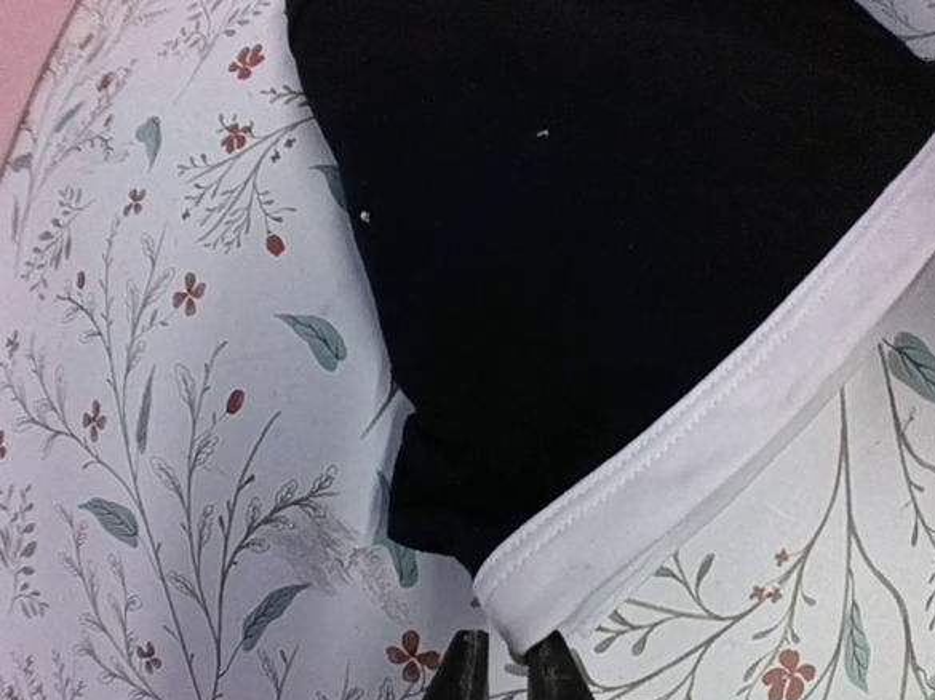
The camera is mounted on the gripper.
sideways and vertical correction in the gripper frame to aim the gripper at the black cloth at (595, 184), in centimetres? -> Go 2.2 cm to the right and 7.4 cm up.
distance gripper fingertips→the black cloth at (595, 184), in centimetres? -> I'd put it at 11.1 cm.
